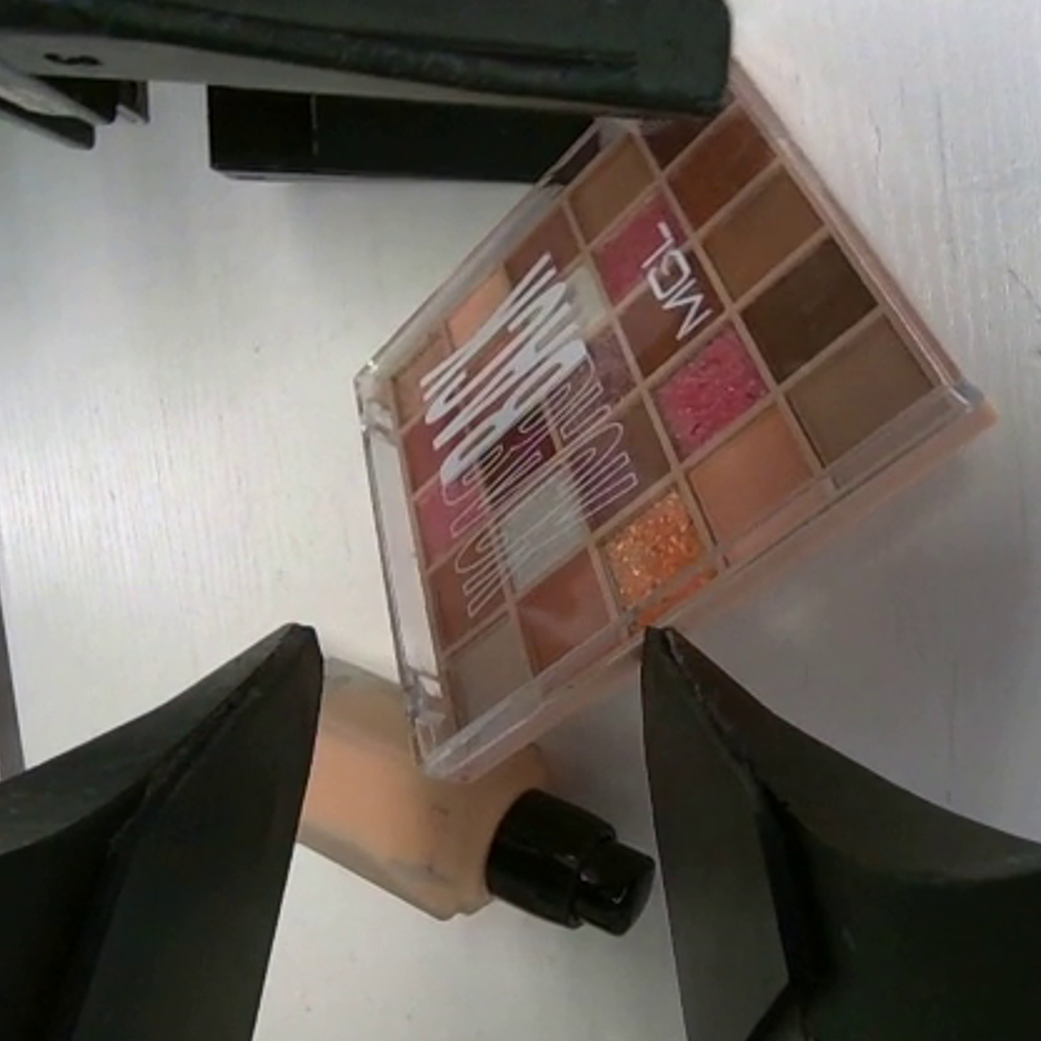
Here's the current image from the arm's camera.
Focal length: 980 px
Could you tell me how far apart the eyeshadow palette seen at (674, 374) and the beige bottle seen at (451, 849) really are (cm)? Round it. Approx. 11 cm.
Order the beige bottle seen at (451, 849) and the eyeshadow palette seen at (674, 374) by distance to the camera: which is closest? The eyeshadow palette.
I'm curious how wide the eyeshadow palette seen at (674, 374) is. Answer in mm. Approx. 108 mm.
